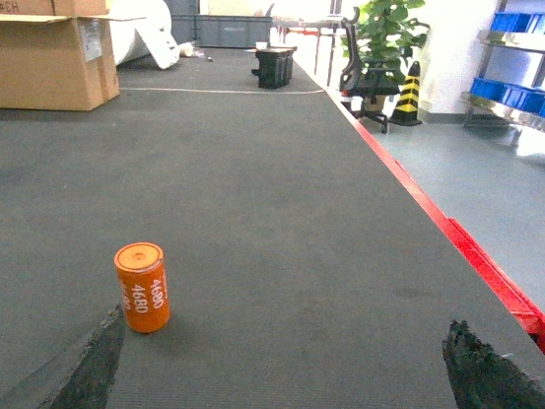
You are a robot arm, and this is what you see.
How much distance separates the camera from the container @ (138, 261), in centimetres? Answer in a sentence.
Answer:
Relative to the camera, the container @ (138, 261) sits at a depth of 36.7 centimetres.
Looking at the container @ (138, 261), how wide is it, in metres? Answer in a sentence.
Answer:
The width across the container @ (138, 261) works out to 0.040 metres.
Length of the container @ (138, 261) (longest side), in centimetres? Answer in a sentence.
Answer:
The longest measurement of the container @ (138, 261) is around 9.0 centimetres.
